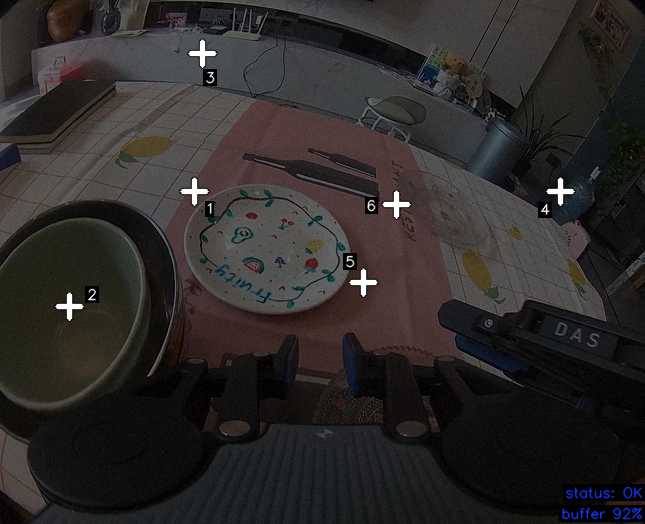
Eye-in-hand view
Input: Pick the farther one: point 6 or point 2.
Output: Point 6 is further.
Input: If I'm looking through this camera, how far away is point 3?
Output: 46.1 inches, roughly.
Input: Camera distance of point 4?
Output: The depth is 75.1 inches.
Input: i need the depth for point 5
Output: It's 10.6 inches away.
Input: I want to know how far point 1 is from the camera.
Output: Looks like 10.9 inches.
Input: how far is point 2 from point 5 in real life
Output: Straight line: 9.1 inches.
